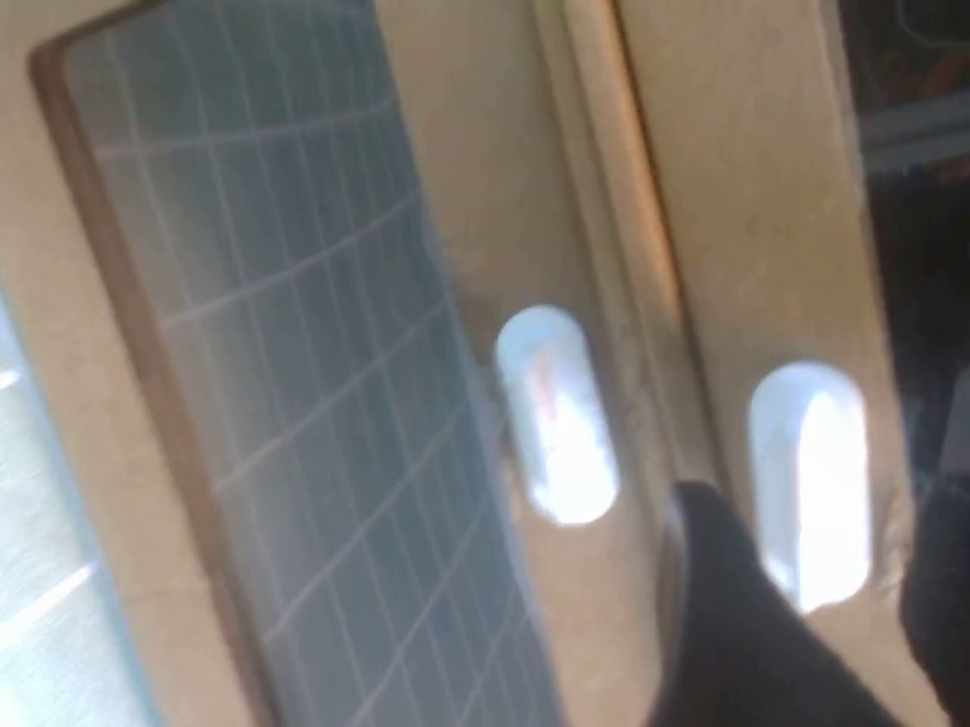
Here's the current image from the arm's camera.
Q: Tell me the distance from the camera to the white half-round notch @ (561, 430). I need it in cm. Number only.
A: 16.1
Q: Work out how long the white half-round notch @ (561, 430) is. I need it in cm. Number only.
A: 4.0
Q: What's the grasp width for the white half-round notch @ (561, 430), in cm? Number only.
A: 1.7
